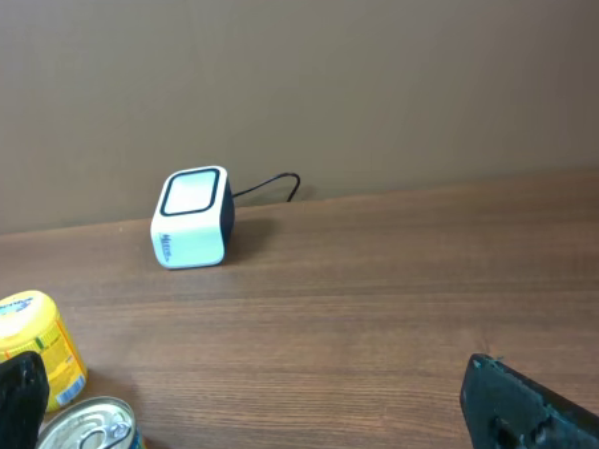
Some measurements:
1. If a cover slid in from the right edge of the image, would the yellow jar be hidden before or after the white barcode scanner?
after
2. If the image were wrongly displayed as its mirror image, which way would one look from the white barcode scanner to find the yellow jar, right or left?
right
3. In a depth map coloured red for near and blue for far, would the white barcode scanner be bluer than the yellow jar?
yes
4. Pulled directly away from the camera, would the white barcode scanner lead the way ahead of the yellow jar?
yes
